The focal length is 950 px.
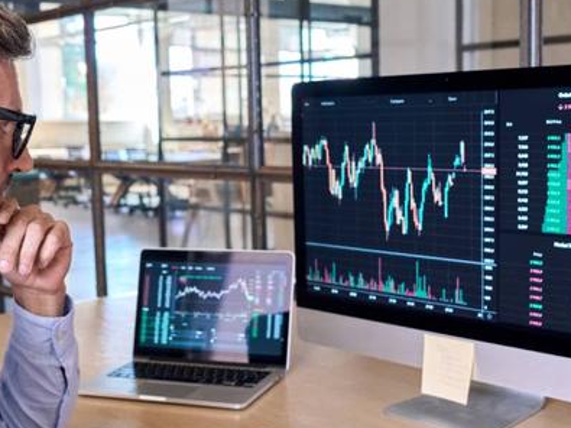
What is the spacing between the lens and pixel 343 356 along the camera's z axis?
5.99 ft

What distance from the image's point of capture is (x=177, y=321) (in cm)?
178

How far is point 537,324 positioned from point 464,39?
4.43 feet

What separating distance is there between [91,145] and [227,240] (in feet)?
2.19

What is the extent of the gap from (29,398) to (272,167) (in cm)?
113

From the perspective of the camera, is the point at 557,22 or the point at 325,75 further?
the point at 325,75

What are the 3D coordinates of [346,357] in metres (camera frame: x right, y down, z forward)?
(0.12, 0.27, 1.81)

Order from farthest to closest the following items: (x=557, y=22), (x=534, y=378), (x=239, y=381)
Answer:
(x=557, y=22) > (x=239, y=381) > (x=534, y=378)

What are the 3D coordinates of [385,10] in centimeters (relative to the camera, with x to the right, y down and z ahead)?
(24, -49, 232)

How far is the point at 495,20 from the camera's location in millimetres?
2368

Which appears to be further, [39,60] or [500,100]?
[39,60]

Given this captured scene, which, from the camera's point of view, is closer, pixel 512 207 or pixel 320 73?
pixel 512 207

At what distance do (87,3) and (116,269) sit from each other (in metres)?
0.87

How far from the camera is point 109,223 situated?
3.19m

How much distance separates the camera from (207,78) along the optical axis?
2.83 meters

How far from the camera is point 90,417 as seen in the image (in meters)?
1.53

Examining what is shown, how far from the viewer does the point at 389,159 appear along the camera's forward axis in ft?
4.95

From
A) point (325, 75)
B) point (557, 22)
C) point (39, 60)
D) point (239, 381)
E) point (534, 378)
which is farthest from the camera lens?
point (39, 60)

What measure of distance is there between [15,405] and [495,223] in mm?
736

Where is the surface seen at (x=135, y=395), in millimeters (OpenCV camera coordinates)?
(-254, 306, 1593)

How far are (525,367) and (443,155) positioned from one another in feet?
1.09

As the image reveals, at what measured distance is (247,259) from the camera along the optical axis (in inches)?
69.4

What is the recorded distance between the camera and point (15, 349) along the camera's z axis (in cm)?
139
